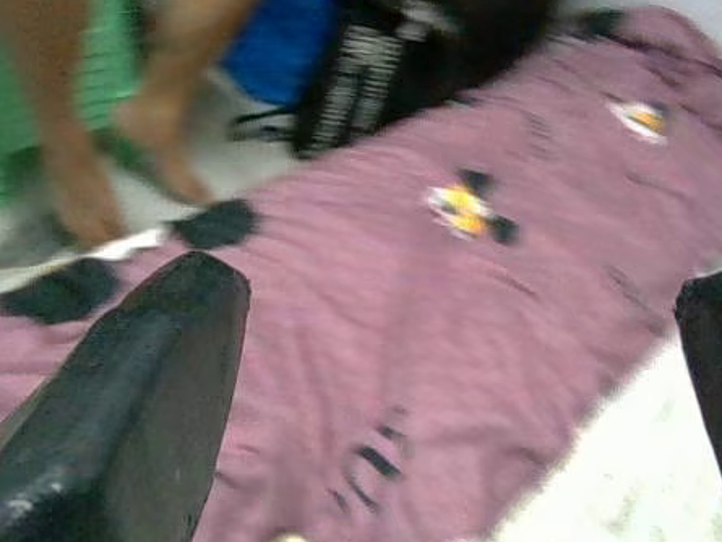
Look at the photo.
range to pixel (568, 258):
73.7 cm
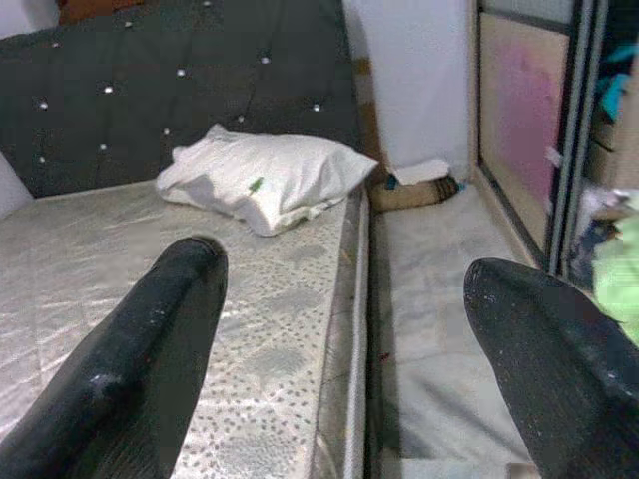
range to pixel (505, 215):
137.7 cm
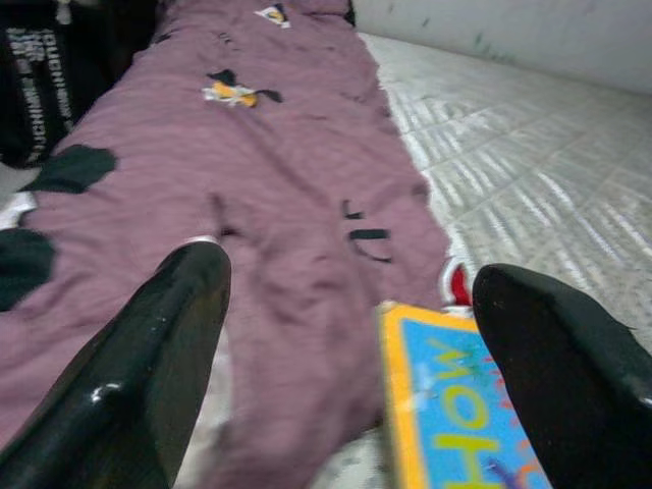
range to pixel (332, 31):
99.7 cm
